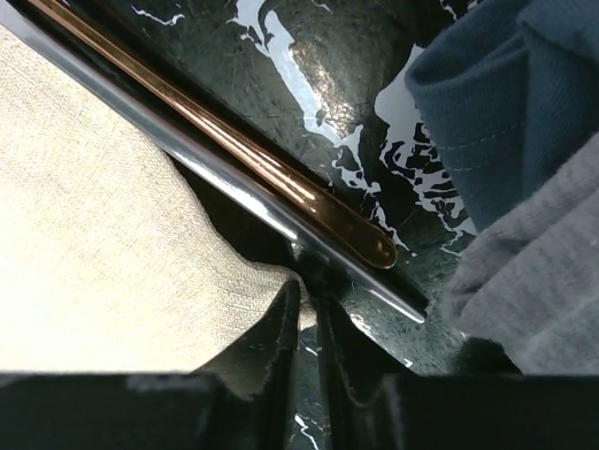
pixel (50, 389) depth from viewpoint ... 3.3 centimeters
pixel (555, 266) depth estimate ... 6.5 centimeters
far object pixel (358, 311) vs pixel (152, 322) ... Pixel (152, 322)
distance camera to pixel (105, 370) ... 23.9 centimeters
